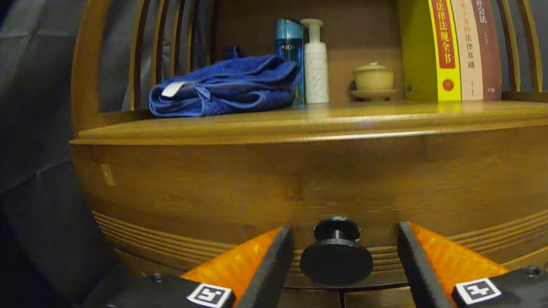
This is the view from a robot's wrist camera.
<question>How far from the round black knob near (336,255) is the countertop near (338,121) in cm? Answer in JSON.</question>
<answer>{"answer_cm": 9.9}</answer>
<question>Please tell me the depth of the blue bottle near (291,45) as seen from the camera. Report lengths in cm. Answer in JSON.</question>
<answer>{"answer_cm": 44.4}</answer>
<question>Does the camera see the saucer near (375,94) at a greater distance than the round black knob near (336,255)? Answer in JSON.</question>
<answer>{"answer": true}</answer>
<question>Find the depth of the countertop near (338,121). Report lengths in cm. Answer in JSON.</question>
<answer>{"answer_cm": 16.1}</answer>
